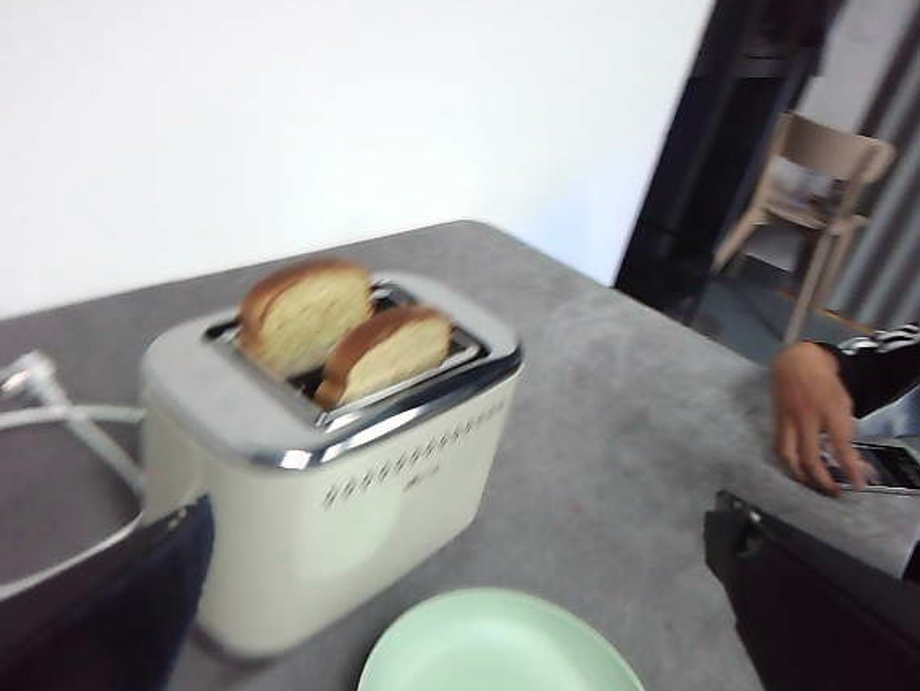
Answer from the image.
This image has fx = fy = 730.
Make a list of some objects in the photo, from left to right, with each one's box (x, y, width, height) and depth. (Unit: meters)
- white toaster: [142, 273, 381, 384]; 0.419 m
- bread slice: [239, 258, 134, 120]; 0.475 m
- bread slice: [315, 305, 137, 103]; 0.446 m

